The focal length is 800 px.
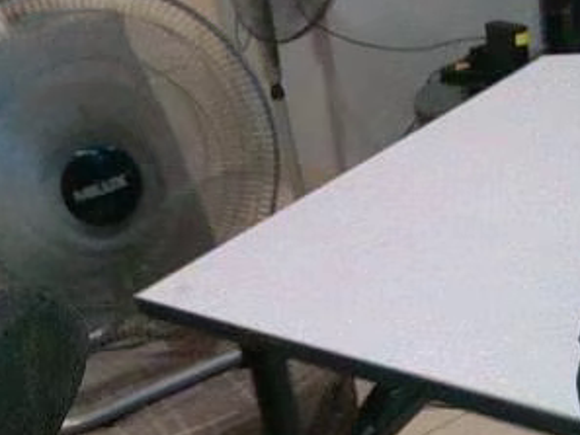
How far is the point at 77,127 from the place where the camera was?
2.869ft

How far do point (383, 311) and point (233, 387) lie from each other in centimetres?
45.9

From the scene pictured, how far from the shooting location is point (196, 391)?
91.1 centimetres

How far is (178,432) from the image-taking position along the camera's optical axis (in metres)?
0.859

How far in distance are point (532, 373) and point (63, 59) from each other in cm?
66.6

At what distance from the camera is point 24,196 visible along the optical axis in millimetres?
858

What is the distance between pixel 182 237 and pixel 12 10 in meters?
0.313

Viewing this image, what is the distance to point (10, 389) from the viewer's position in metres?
0.076

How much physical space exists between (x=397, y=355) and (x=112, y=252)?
0.539 metres

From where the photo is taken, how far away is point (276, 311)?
51.8 centimetres

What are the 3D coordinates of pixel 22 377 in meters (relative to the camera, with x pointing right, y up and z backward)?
(-0.027, -0.016, -0.079)

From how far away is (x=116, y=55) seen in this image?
35.24 inches

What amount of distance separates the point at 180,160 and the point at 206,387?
26.4 centimetres

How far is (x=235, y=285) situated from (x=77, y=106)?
39.9 cm

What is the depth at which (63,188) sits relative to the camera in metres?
0.865

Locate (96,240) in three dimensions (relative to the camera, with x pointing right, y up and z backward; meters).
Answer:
(-0.217, -0.027, -0.884)

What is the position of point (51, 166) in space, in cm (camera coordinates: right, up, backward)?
(-26.1, 5.5, -86.3)

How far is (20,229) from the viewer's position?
86.3 cm
